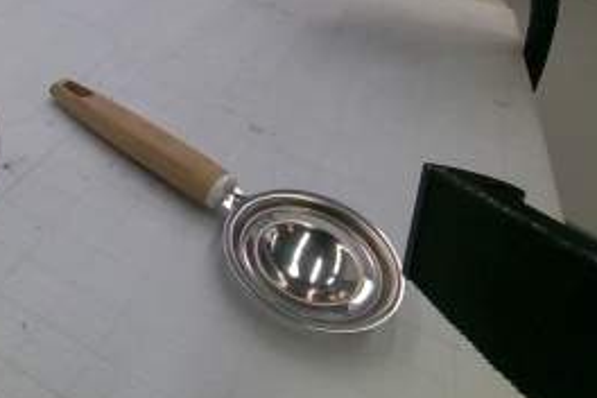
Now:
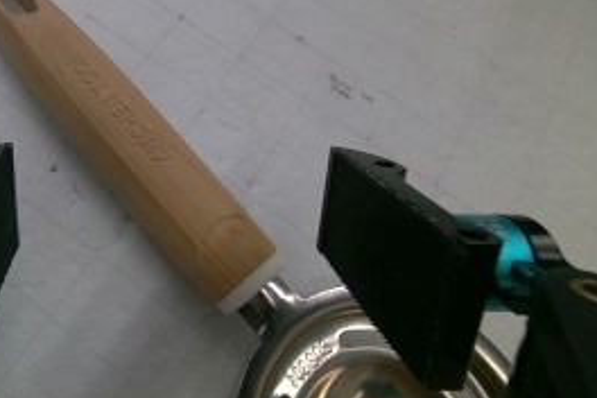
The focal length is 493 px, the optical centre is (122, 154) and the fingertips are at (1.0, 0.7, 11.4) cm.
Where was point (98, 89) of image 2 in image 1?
[131, 119]
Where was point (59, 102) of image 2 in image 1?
[112, 128]
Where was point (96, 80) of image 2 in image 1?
[129, 116]
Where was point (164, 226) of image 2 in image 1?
[173, 168]
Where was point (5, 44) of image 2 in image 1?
[78, 111]
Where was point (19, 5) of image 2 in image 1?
[83, 97]
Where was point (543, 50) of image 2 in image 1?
[365, 112]
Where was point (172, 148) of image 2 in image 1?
[172, 137]
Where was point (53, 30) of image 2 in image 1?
[104, 101]
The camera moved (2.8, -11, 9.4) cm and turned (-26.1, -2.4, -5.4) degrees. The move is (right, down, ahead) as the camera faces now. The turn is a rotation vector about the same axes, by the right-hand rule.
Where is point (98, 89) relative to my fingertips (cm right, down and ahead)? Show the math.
Match in image 1: (131, 119)
Lens distortion: small
With the camera's turn undone = (131, 119) rotated by (26.1, 2.4, 5.4) degrees = (171, -130)
Disparity in y = -130 - 89 = -219 px
Pixels from centre = -130 - 154 = -284 px
Depth = (focal length * move down - pixels from centre * move ahead) / disparity = (493 * (-11) - (-284) * 9.4) / (-219) = (-5423 - (-2669.6)) / (-219) = -2753.4 / (-219) = 12.6 cm
Right of the camera = (x - centre x) * depth / focal length = (98 - 122) * 12.6 / 493 = -0.6 cm
Down from the camera = (y - centre y) * depth / focal length = (89 - 154) * 12.6 / 493 = -1.7 cm
From the fingertips = (right, down, depth) - fingertips = (-0.6, -1.7, 12.6) - (1.0, 0.7, 11.4) = (-1.6, -2.4, 1.2) cm
Between the fingers? no
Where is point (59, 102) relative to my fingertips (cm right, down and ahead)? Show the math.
Match in image 1: (112, 128)
Lens distortion: small
With the camera's turn undone = (112, 128) rotated by (26.1, 2.4, 5.4) degrees = (148, -120)
Disparity in y = -120 - 102 = -222 px
Pixels from centre = -120 - 154 = -274 px
Depth = (focal length * move down - pixels from centre * move ahead) / disparity = (493 * (-11) - (-274) * 9.4) / (-222) = (-5423 - (-2575.6)) / (-222) = -2847.4 / (-222) = 12.8 cm
Right of the camera = (x - centre x) * depth / focal length = (59 - 122) * 12.8 / 493 = -1.6 cm
Down from the camera = (y - centre y) * depth / focal length = (102 - 154) * 12.8 / 493 = -1.4 cm
From the fingertips = (right, down, depth) - fingertips = (-1.6, -1.4, 12.8) - (1.0, 0.7, 11.4) = (-2.6, -2.1, 1.4) cm
Between the fingers? no
